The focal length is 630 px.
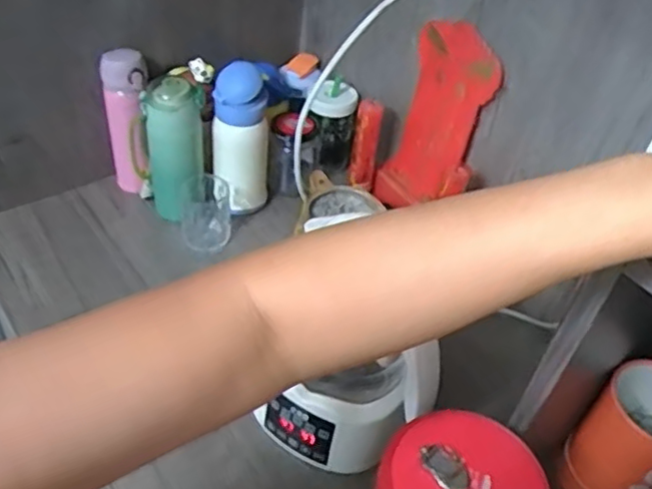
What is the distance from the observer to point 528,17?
725 mm

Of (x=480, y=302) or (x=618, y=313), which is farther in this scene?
(x=618, y=313)

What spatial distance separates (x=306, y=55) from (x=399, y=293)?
2.663 feet

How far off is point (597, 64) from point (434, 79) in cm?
25.0

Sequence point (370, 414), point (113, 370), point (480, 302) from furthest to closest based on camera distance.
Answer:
point (370, 414) → point (480, 302) → point (113, 370)

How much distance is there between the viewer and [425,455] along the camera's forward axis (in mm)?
489

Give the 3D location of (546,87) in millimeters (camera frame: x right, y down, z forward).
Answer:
(252, -179, 728)

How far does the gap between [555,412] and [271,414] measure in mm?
298

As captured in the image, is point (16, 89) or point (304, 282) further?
point (16, 89)

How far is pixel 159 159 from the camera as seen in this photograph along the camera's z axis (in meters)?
0.898

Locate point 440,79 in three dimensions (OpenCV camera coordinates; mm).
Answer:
(155, -223, 861)

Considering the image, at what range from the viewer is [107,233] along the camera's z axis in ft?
3.086

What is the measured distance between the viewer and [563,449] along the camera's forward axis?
26.90 inches

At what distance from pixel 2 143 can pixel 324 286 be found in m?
0.719

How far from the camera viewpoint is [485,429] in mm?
508

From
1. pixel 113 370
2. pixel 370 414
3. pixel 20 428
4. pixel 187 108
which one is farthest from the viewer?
pixel 187 108

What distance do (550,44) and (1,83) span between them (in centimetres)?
66.9

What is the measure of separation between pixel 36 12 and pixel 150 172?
255mm

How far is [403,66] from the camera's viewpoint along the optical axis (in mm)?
987

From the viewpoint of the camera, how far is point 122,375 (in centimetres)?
26.9

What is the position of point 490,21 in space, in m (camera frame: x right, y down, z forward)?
(0.197, -0.267, 0.762)

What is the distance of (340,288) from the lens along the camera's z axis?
1.012ft

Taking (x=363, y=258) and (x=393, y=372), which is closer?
(x=363, y=258)
